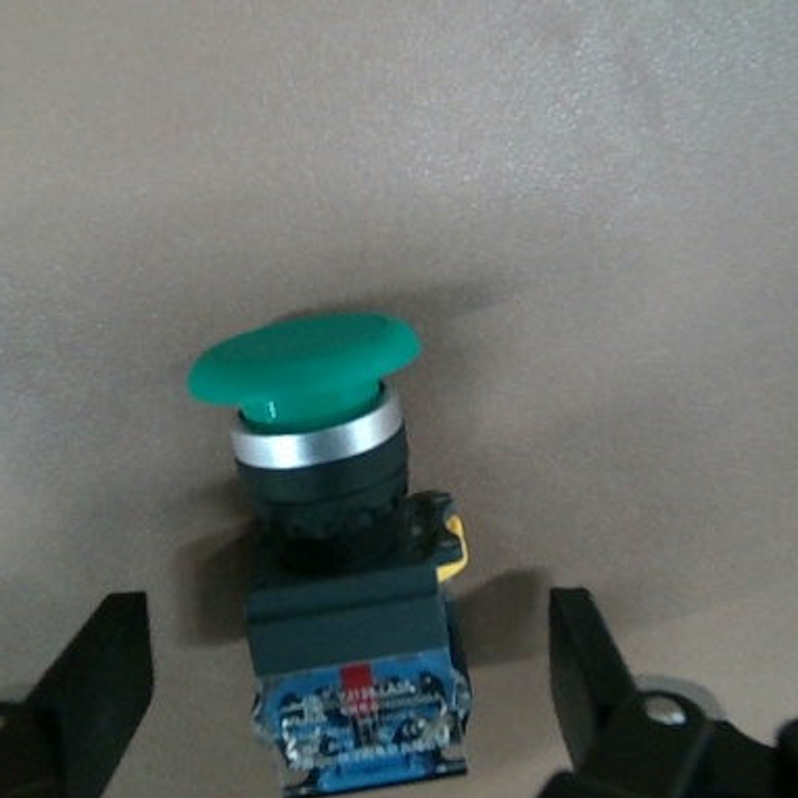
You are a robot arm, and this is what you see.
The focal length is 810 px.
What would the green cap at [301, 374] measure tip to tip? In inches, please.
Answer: 1.5
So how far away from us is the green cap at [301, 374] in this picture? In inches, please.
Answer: 5.3
